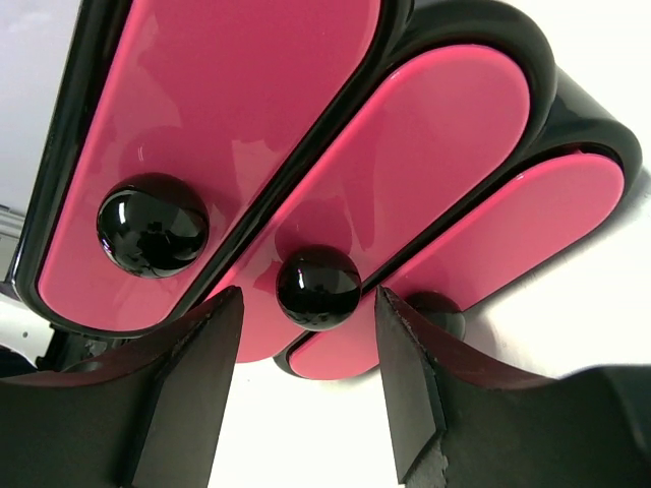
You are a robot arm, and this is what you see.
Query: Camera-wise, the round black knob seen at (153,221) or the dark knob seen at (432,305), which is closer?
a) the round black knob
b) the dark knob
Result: a
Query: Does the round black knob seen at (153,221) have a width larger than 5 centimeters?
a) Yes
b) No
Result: b
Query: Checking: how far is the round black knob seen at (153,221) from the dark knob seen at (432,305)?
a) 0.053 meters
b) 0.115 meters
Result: b
